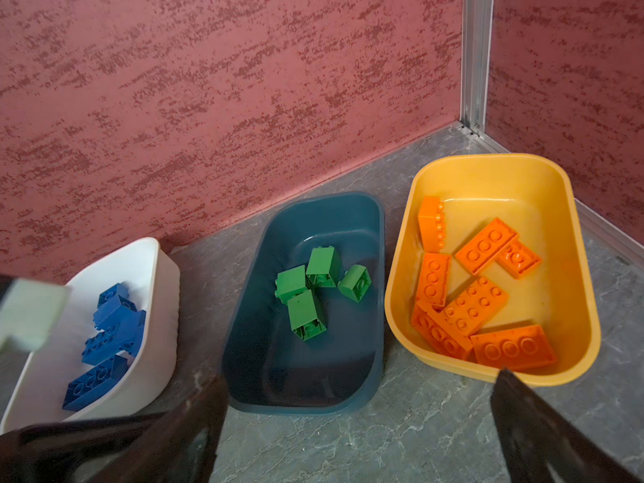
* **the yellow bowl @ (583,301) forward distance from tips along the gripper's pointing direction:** 106 millimetres
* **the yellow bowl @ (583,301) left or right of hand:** right
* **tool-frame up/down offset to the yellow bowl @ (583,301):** 53 millimetres down
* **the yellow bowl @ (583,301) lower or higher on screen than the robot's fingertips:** higher
